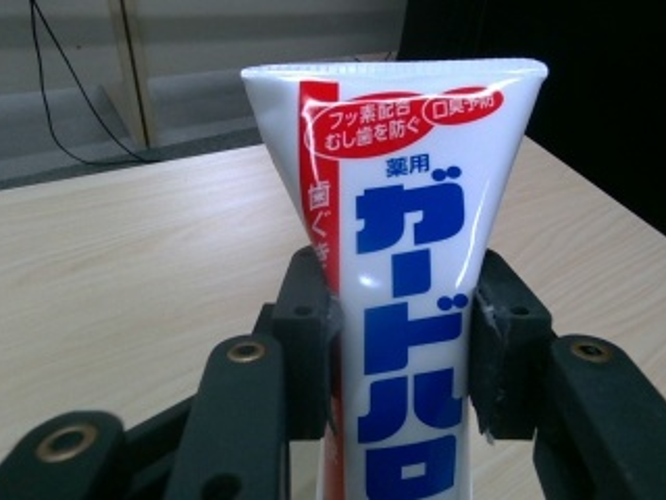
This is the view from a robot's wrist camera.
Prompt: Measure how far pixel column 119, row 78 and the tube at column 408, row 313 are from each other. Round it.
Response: approx. 147 centimeters

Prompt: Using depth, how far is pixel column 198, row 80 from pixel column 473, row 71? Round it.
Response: approx. 156 centimeters

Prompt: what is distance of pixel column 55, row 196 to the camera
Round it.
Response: approx. 39 centimeters

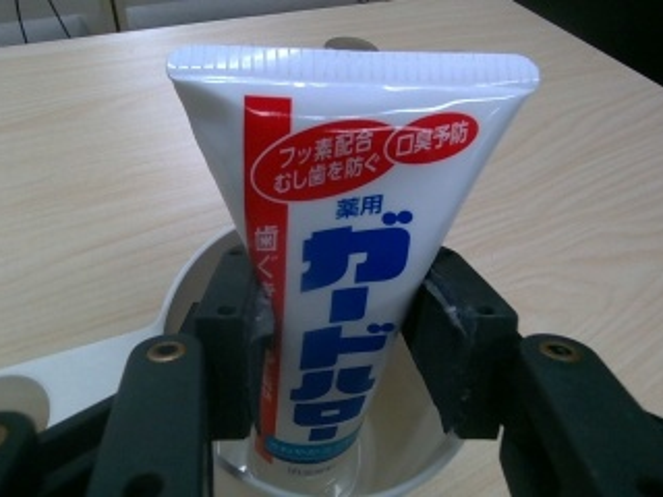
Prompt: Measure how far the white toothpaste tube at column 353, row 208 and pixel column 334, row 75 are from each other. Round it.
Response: approx. 2 centimeters

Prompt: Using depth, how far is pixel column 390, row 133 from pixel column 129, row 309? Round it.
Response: approx. 18 centimeters

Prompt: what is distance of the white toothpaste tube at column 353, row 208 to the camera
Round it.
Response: approx. 7 centimeters

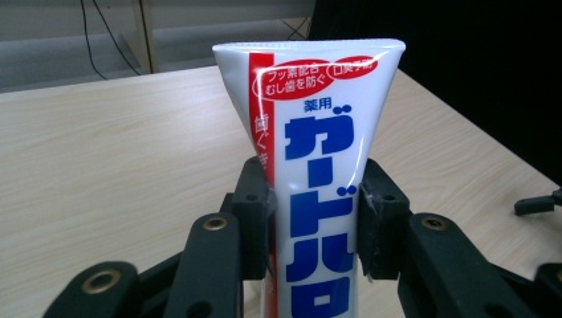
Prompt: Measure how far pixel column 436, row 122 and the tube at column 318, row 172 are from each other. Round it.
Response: approx. 49 centimeters

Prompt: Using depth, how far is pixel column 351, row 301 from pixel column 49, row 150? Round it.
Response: approx. 36 centimeters

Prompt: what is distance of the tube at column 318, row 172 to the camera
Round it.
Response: approx. 8 centimeters

